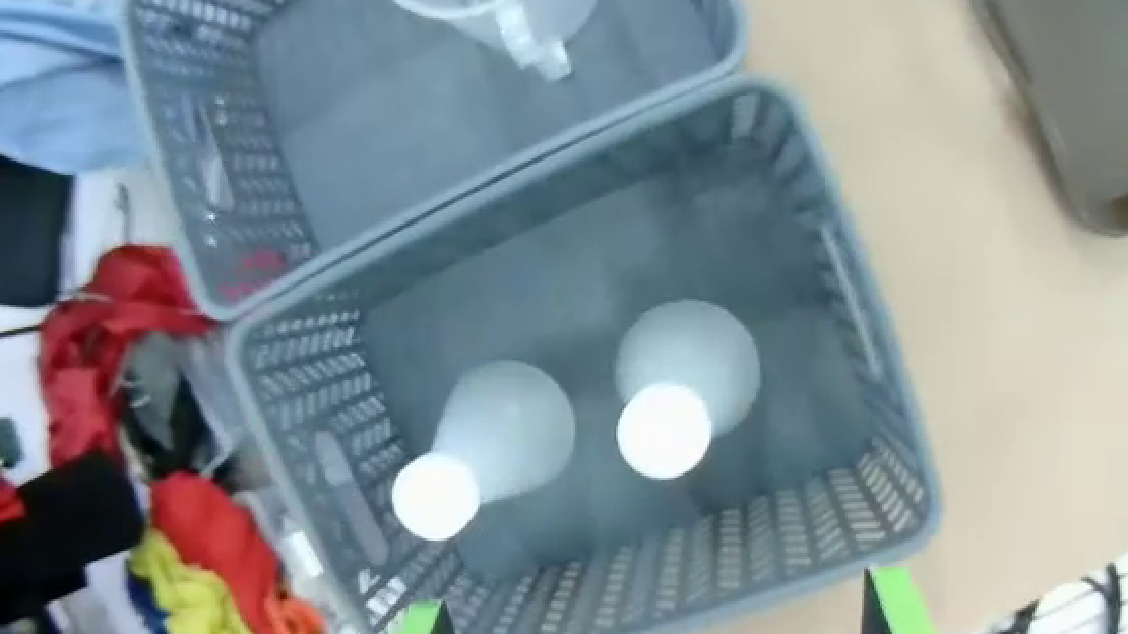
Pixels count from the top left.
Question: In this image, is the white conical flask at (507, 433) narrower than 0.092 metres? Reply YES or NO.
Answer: YES

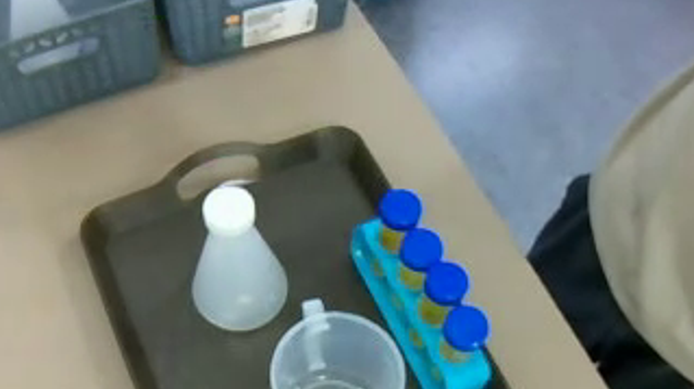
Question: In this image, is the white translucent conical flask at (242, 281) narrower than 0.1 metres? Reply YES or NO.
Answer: YES

